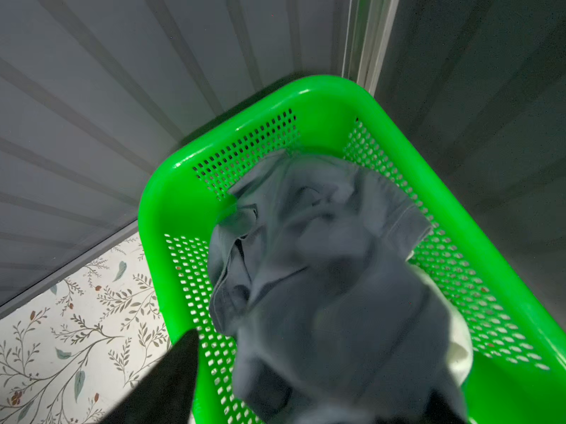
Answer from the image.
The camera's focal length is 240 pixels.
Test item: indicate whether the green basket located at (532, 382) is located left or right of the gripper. That's right.
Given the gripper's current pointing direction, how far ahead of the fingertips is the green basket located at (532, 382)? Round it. That'd be 5 centimeters.
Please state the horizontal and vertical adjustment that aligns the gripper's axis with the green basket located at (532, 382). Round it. Go 20 centimeters right and 11 centimeters down.
